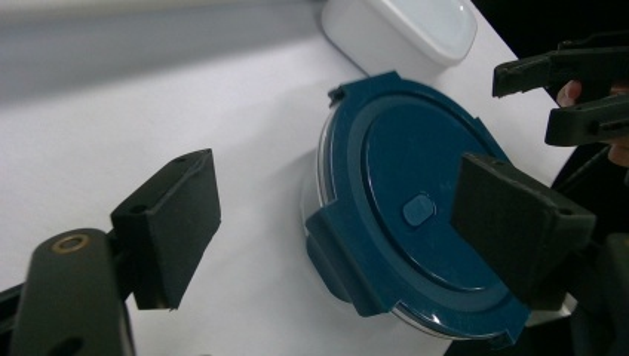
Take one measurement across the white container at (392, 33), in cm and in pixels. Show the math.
Actual span ≈ 12.9 cm
Edge pixels: (328, 37), (473, 37)
Span in pixels = 473 - 328 = 145 px
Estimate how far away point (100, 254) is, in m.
0.064
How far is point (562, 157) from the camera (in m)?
0.420
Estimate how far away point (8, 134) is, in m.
0.151
